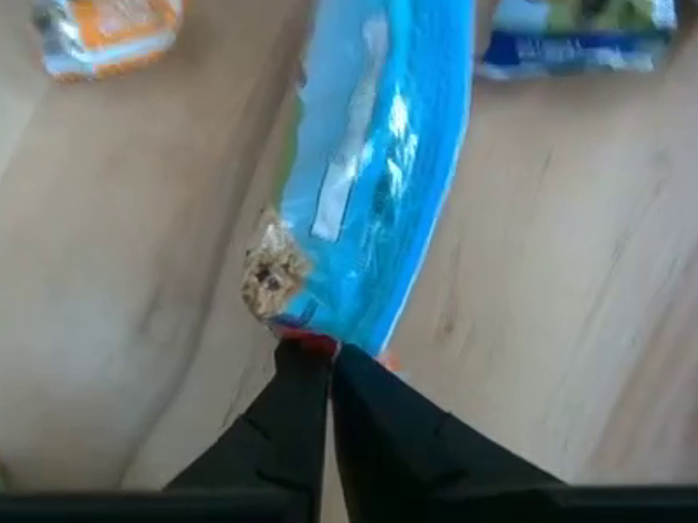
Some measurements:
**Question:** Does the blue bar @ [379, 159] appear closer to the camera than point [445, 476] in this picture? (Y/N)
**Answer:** N

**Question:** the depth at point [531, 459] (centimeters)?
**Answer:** 12.4 centimeters

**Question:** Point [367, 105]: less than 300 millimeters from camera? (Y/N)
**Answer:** Y

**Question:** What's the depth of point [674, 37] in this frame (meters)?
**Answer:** 0.155 meters

